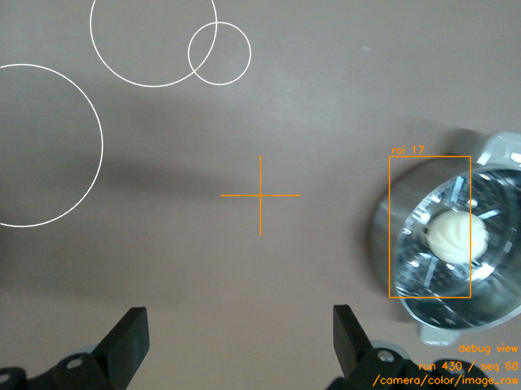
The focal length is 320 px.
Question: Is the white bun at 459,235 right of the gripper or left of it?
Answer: right

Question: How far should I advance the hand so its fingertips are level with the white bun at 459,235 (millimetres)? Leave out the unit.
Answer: 272

